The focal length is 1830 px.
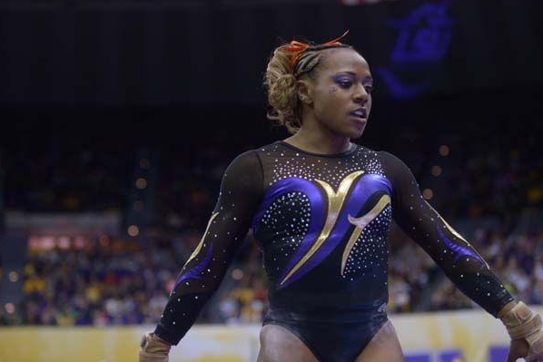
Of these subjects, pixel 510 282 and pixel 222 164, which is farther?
pixel 222 164

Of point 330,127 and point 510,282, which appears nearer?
point 330,127

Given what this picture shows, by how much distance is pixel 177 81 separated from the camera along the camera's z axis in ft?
149

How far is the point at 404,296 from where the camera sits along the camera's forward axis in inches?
1394

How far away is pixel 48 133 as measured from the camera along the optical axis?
52.6 meters

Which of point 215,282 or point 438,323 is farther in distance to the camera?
point 438,323

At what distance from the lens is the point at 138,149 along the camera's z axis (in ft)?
171

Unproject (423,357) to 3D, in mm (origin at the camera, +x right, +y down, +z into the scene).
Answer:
(2359, 2733, 28323)

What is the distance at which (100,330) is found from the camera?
98.7 feet

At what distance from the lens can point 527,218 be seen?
135 feet

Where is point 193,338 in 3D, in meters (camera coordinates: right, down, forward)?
(-1.24, 2.52, 29.16)

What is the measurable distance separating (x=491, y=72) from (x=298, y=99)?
35396 mm

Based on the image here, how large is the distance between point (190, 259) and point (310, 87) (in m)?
0.87

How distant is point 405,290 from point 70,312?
22.5 ft

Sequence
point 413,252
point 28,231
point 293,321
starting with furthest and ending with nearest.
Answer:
point 28,231 → point 413,252 → point 293,321

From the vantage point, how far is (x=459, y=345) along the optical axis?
28274 mm

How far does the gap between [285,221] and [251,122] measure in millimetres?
44405

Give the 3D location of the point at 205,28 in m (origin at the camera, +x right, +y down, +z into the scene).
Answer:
(-1.62, -3.76, 44.97)

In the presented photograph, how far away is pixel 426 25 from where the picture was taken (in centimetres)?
4077

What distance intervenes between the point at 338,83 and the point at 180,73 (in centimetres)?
3821

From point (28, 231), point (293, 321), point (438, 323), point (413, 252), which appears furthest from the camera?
point (28, 231)

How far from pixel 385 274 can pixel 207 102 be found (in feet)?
129

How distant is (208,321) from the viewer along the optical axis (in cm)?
3663
